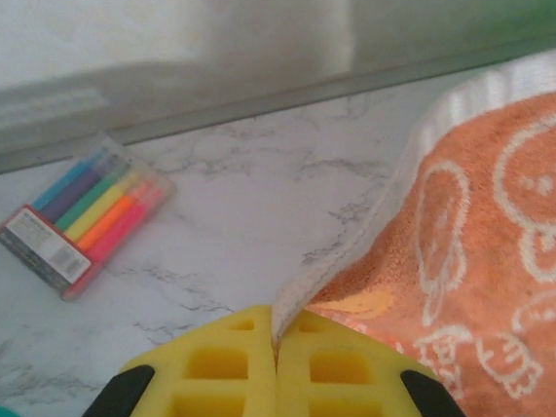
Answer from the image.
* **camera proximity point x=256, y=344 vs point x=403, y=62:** point x=256, y=344
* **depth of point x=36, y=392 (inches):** 11.8
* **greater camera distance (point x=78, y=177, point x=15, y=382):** point x=78, y=177
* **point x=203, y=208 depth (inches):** 14.4
